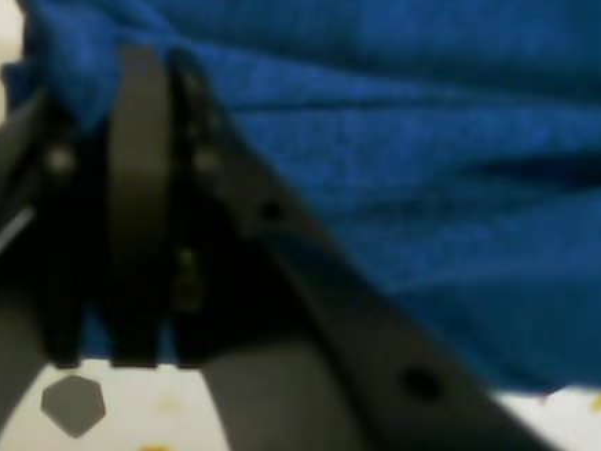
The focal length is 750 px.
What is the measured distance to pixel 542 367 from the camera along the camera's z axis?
223 millimetres

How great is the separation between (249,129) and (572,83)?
90 millimetres

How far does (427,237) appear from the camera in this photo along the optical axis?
19.8 centimetres

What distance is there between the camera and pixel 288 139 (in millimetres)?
180

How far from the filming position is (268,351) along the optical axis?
0.083m

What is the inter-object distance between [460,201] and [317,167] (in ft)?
0.132

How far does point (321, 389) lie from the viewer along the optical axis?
0.071 m

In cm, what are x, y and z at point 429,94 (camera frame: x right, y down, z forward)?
(3.0, -3.3, 19.5)

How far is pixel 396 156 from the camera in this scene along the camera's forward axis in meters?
0.193

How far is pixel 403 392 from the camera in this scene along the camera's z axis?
6.8 centimetres

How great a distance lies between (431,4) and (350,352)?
14.1cm

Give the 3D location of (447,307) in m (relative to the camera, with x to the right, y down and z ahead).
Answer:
(0.035, 0.020, 0.205)

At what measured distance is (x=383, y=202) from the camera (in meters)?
0.194

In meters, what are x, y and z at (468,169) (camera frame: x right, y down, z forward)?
(0.040, -0.015, 0.202)

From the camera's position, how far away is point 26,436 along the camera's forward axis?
162 millimetres

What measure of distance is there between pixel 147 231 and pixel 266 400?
0.026 metres

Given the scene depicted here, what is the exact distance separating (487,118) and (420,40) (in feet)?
0.086
